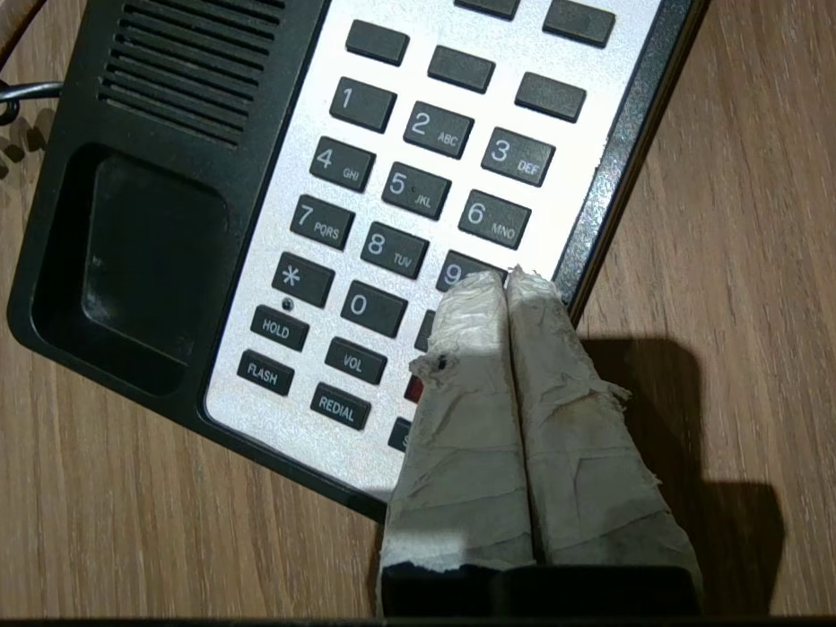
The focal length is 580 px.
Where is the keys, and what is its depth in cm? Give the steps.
Location: (398, 189)
Edges: (387, 181), (444, 201)
Span in pixels = √((444 − 387)² + (201 − 181)²) = 60 px
True span ≈ 1.5 cm
Depth = focal length × true span ÷ span in pixels = 580 × 1.5 ÷ 60 = 14.5 cm
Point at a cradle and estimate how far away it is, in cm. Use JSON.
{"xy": [147, 233], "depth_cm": 16.6}
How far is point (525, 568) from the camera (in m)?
0.065
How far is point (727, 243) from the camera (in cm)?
15.9
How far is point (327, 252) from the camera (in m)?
0.147
